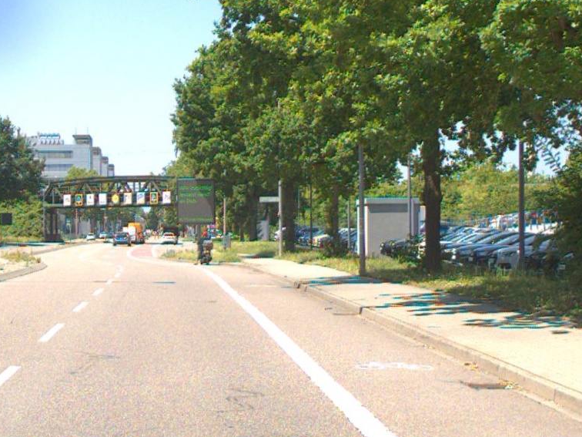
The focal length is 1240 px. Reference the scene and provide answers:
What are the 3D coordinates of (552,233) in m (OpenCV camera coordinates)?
(4.61, 0.25, 22.49)

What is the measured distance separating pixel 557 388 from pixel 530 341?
4.27 m

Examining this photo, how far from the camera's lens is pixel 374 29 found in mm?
21665

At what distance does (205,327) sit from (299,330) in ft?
4.88

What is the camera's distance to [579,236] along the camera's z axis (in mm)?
22078

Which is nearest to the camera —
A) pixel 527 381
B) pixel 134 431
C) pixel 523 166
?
pixel 134 431

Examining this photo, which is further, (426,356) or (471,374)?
(426,356)

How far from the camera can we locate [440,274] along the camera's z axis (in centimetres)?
3353

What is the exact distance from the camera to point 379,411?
1093 cm

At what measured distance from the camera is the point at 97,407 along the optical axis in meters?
10.7

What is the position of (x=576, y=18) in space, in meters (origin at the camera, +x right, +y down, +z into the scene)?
(4.54, -3.03, 20.29)

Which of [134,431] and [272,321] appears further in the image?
[272,321]

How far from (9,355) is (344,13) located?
13594 mm

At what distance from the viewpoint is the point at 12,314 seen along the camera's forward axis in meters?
21.6

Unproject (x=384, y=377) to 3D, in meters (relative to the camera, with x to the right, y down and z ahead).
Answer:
(1.00, 1.63, 13.57)

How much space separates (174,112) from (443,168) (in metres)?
44.0

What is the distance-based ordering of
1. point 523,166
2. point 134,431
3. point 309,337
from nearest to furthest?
point 134,431 < point 309,337 < point 523,166

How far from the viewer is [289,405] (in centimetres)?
1110

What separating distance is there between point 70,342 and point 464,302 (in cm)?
944

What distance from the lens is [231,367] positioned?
14225mm

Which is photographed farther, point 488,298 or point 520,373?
point 488,298

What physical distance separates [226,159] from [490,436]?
60.0 meters

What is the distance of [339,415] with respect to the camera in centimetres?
1053
